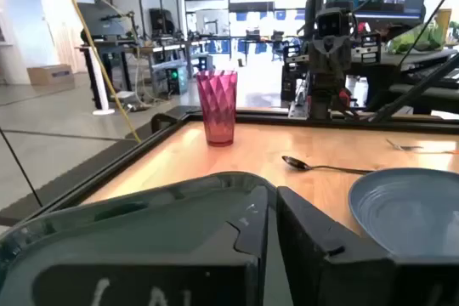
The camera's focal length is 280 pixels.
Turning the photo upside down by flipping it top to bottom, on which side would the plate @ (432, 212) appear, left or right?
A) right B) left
A
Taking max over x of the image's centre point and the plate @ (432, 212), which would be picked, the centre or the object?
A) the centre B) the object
B
